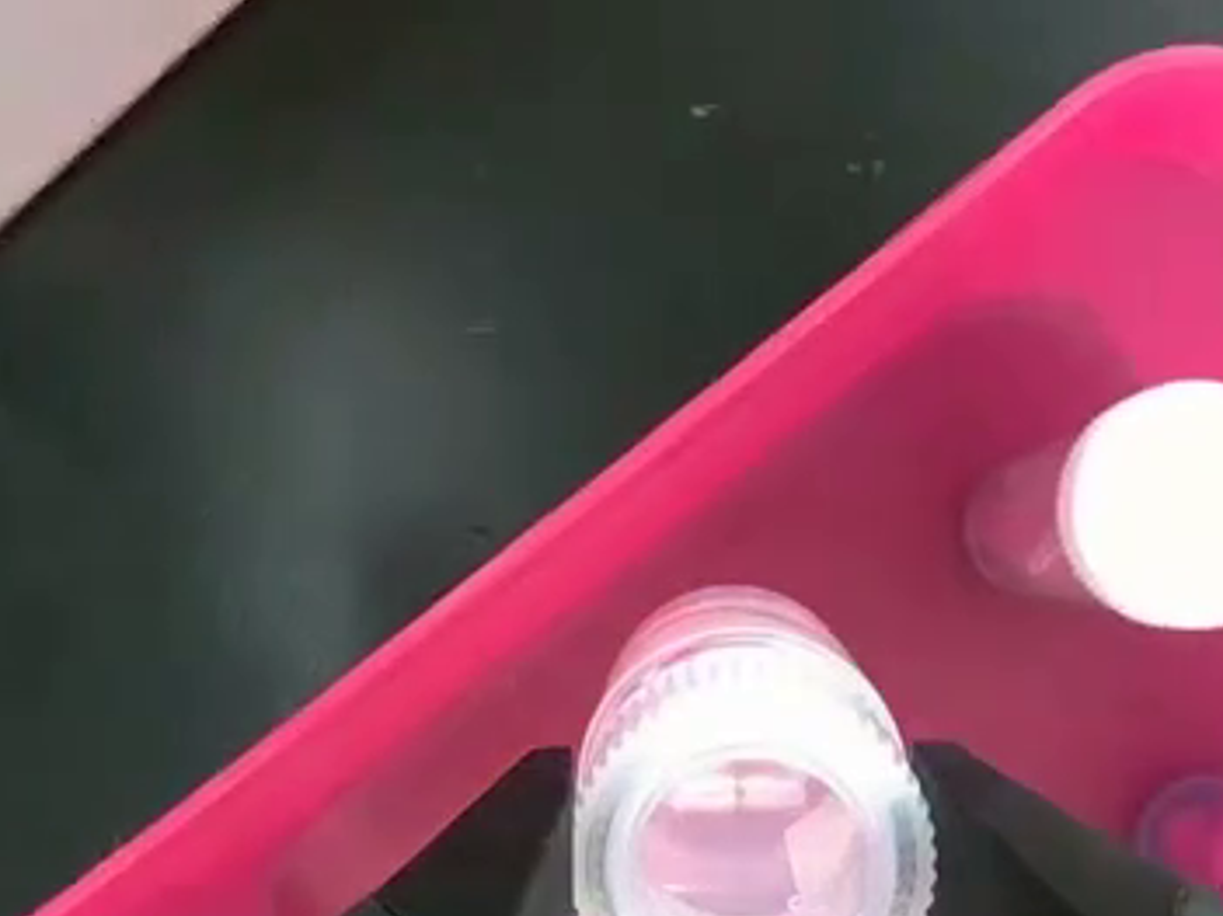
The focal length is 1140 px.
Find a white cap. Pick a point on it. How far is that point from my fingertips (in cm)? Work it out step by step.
Where the fingertips would meet: at (764, 808), depth ≈ 10.9 cm
White cap: at (1193, 468), depth ≈ 11.2 cm
Forward = object depth − fingertip depth = 11.2 − 10.9 = 0.3 cm
Right of the fingertips ≈ 4.3 cm
Down from the fingertips ≈ -3.3 cm
Straight-line distance = √(forward² + right² + down²) = √(0.3² + 4.3² + (-3.3)²) = 5.4 cm
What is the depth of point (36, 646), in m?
0.185
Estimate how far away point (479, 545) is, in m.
0.180
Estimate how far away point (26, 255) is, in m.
0.181
